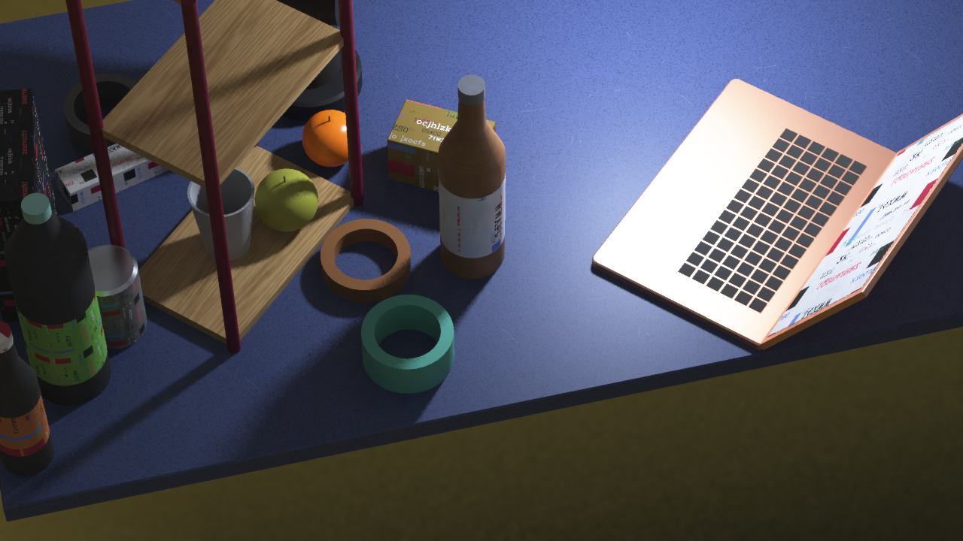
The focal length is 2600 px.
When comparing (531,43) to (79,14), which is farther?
(531,43)

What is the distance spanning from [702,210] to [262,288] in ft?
1.747

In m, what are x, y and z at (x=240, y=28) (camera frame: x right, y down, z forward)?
(-0.269, -0.271, 2.900)

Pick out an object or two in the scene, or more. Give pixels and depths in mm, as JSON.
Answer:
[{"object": "can", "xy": [118, 294], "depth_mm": 2918}, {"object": "laptop", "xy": [774, 216], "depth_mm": 3101}]

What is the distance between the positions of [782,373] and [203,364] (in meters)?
1.049

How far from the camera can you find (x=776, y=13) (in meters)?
3.318

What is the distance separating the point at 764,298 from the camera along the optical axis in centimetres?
302.6

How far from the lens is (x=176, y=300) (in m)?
3.026

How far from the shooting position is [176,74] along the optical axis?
2.859m

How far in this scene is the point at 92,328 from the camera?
2.873 metres

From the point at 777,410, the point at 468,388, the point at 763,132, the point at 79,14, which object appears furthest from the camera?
the point at 777,410

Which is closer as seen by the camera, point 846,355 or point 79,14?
point 79,14

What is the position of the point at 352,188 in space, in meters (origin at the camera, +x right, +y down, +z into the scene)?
(-0.154, -0.097, 3.103)

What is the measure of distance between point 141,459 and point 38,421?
0.438 feet

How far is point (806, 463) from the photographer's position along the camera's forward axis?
3623 millimetres

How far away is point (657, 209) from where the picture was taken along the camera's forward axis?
10.199 ft

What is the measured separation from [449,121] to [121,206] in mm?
408

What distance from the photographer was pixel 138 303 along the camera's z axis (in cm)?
296.0
